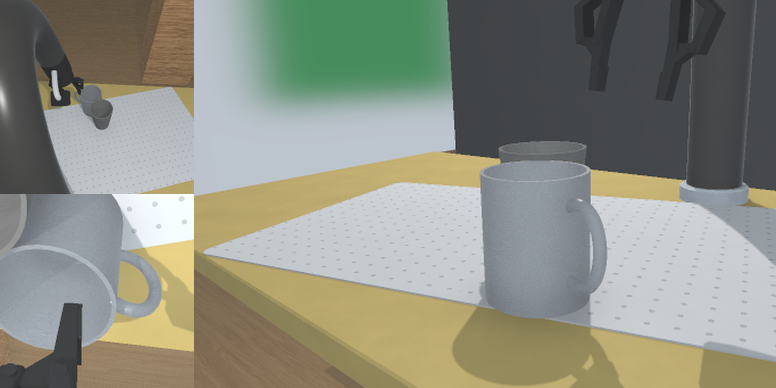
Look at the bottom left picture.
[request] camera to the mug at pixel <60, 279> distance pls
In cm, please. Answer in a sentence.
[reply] The mug at pixel <60, 279> is at a depth of 30.6 centimetres.
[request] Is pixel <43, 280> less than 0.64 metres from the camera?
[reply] Yes
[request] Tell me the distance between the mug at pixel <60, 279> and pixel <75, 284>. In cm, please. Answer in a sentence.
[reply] The straight-line distance between the mug at pixel <60, 279> and pixel <75, 284> is 1.6 centimetres.
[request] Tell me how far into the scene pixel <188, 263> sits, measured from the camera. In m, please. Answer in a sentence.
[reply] Seen from the camera, pixel <188, 263> lies at a depth of 0.320 metres.
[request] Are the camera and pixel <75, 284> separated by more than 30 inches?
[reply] No
